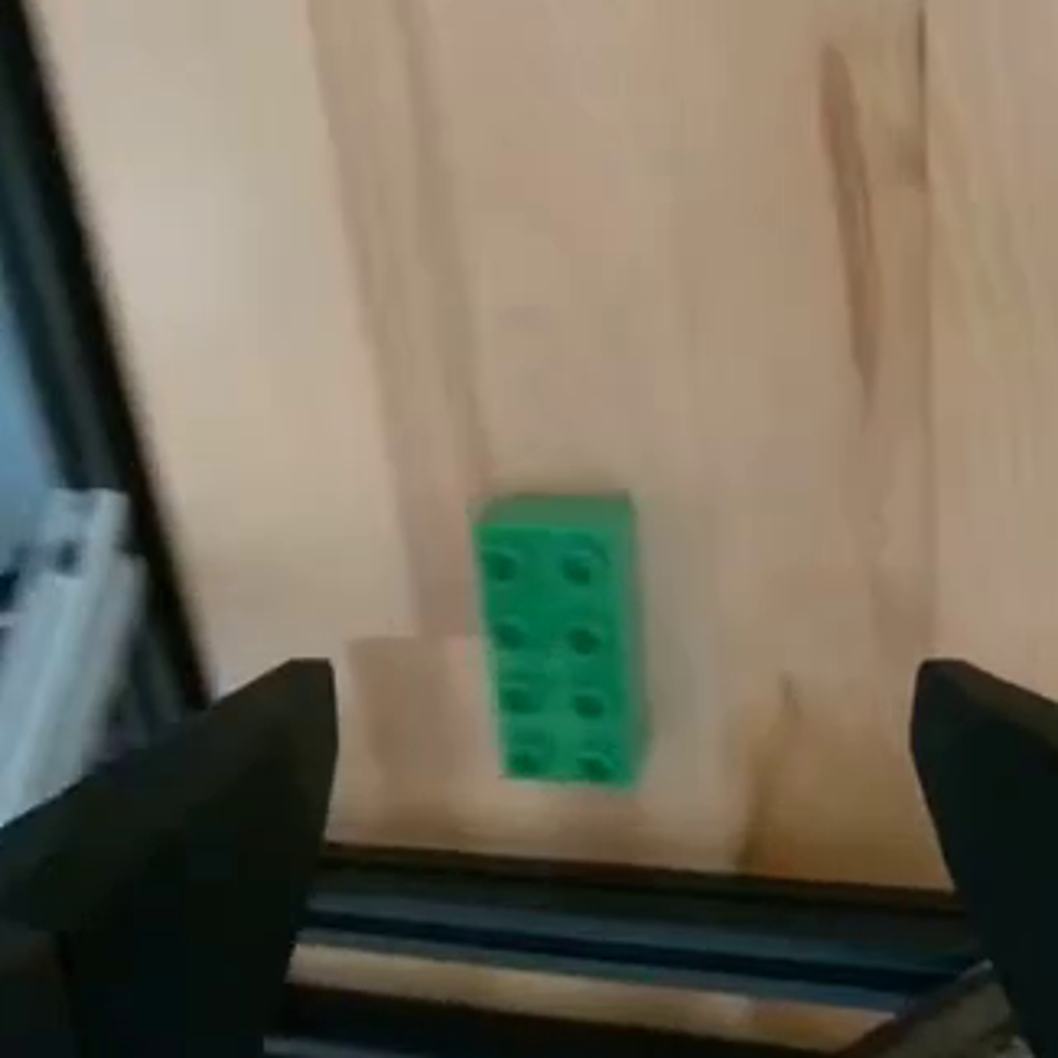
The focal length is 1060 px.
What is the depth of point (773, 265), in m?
0.198
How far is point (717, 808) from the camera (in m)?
0.234
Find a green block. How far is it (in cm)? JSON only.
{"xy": [555, 538], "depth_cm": 21.5}
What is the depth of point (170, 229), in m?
0.231
